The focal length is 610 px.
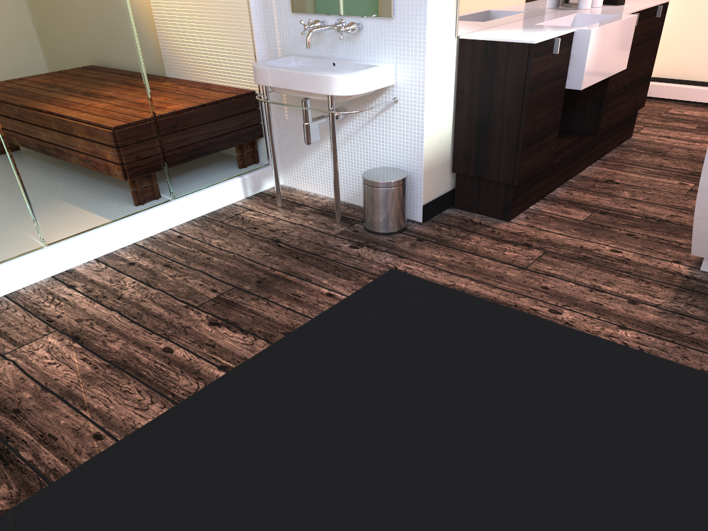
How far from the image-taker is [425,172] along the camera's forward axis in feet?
9.76

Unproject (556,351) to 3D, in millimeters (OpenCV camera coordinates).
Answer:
(270, 82, 816)

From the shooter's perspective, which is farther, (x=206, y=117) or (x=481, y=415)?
(x=206, y=117)

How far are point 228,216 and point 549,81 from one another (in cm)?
173

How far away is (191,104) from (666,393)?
110 inches

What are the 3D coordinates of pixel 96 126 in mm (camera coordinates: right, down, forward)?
(-1136, -723, 2703)

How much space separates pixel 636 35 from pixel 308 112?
206 cm

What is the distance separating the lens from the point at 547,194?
336cm

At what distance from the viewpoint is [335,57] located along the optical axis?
2983 mm

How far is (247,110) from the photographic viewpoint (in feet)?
11.0

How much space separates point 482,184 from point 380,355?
2.41 m

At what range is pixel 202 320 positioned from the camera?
2379 millimetres

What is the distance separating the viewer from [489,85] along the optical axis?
280 cm

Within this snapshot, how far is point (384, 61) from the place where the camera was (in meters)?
2.81

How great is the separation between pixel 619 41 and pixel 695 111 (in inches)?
81.9

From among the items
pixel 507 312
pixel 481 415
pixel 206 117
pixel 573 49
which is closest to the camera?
pixel 481 415

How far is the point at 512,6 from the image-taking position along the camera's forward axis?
3078mm

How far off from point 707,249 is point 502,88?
1.10 m

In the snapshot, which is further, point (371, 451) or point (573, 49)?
point (573, 49)

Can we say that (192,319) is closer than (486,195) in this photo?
Yes

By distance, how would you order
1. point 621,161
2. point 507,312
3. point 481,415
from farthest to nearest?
point 621,161
point 507,312
point 481,415

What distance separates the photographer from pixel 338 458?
2.20 feet

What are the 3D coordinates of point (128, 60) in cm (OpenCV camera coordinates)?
(-100, -102, 273)
